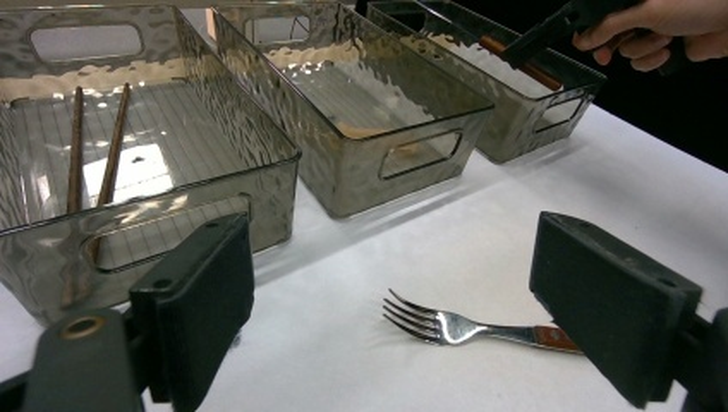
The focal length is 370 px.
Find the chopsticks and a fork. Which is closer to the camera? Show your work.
Chopsticks: pixel (76, 162), depth ≈ 28.0 cm
Fork: pixel (467, 327), depth ≈ 24.0 cm
Comparison: 24.0 < 28.0
Closer to the camera: fork
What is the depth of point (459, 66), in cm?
38.2
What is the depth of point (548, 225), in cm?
8.9
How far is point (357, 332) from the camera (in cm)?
22.7
